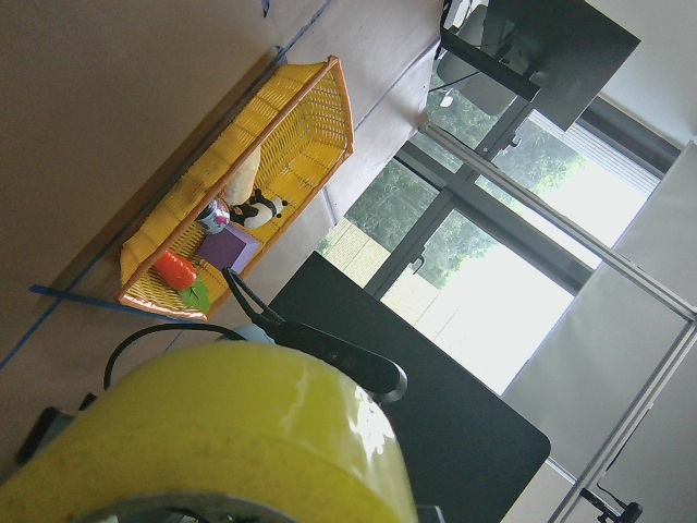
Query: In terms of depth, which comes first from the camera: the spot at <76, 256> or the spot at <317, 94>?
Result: The spot at <76, 256>
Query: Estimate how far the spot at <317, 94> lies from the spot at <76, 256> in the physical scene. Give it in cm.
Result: 38.7 cm
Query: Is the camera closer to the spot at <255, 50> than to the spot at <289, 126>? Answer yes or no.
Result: Yes
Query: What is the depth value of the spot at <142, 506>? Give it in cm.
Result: 12.6 cm
